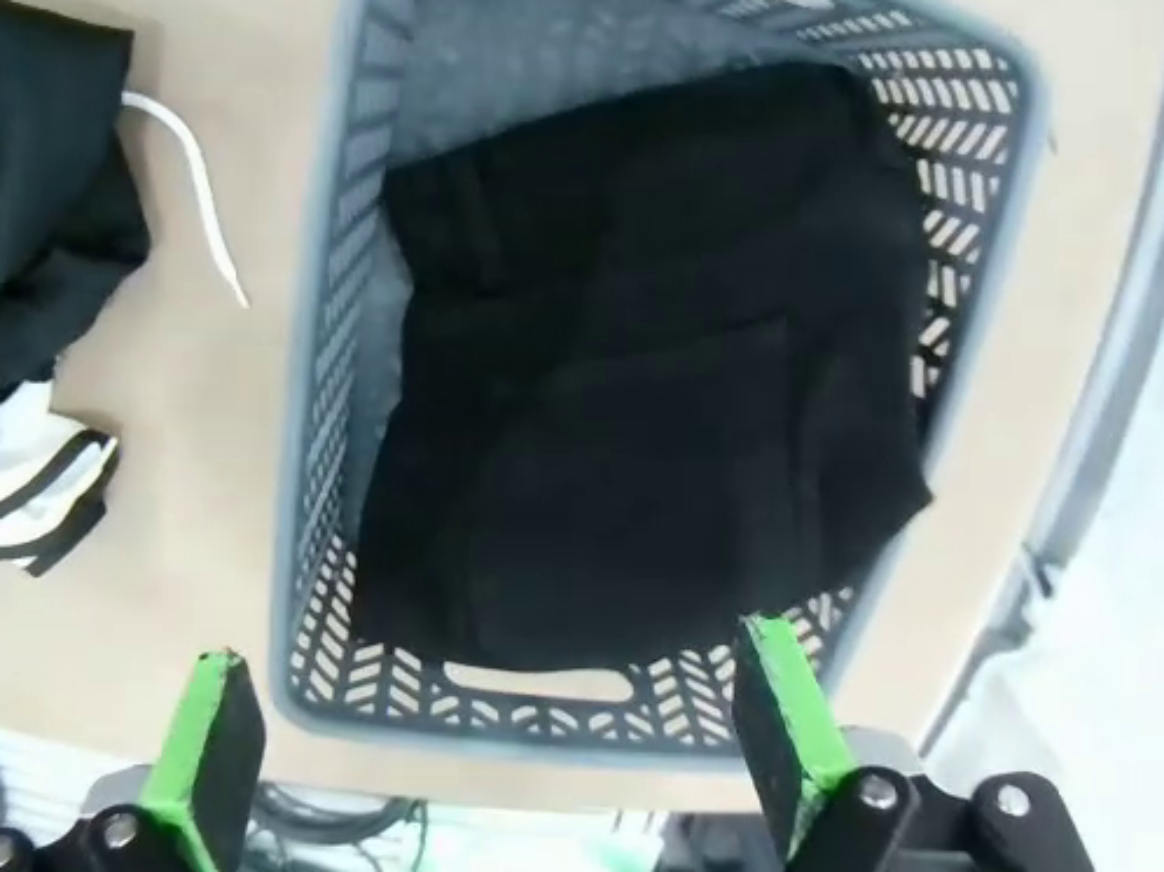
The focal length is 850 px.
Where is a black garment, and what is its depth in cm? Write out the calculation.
Position in the image: (653, 438)
Edges: (636, 93), (641, 659)
Size in pixels = sqrt((641 - 636)^2 + (659 - 93)^2) = 566 px
True size: about 21.5 cm
Distance = focal length * true size / size in pixels = 850 * 21.5 / 566 = 32.3 cm
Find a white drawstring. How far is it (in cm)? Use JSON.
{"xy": [199, 169], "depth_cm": 33.7}
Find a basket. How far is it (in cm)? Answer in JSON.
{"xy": [506, 1], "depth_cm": 31.6}
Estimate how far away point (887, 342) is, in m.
0.248
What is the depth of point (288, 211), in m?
0.351
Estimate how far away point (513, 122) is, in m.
0.338
